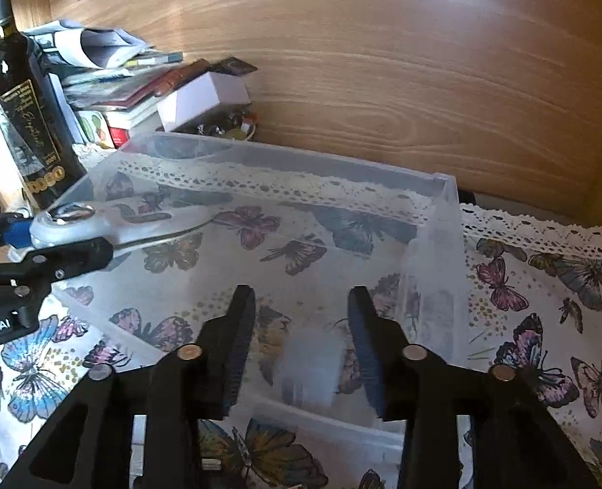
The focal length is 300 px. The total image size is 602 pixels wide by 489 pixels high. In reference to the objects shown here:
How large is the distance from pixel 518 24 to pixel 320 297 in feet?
0.970

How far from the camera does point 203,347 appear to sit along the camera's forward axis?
3.24 inches

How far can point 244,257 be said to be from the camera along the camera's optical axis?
0.227 metres

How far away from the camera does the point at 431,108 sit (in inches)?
10.15

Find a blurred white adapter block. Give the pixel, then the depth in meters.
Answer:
(310, 371), 0.167 meters

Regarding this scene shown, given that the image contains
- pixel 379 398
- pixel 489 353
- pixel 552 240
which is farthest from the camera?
pixel 552 240

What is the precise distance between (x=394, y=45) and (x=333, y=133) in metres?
0.117

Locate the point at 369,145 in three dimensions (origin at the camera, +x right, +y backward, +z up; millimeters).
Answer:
(73, -308, 105)

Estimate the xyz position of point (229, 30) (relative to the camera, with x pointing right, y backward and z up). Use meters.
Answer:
(-0.075, -0.252, 0.221)

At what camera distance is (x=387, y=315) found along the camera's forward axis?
0.193 m

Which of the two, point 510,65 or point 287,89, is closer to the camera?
point 510,65

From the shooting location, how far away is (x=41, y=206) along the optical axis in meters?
0.239

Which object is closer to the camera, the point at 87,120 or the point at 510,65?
the point at 510,65

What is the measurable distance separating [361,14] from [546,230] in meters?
0.269

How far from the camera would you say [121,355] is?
16.5 centimetres

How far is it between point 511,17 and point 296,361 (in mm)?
330

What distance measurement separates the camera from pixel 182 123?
261mm

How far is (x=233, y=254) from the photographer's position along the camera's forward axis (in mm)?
229

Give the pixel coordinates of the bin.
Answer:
(436, 241)
